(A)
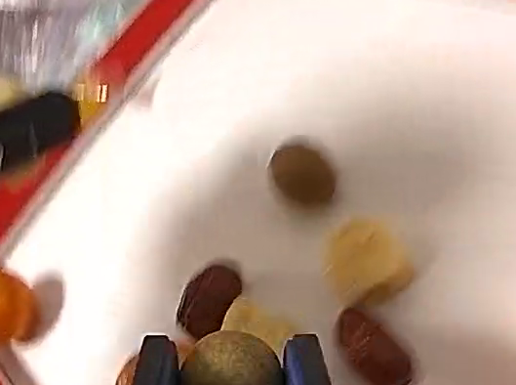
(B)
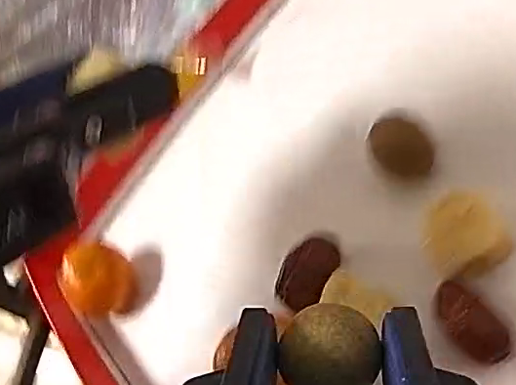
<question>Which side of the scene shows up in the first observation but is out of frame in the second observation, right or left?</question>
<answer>right</answer>
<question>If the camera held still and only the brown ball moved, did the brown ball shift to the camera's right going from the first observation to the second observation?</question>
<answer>yes</answer>
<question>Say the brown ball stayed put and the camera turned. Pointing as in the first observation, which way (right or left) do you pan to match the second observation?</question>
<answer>left</answer>
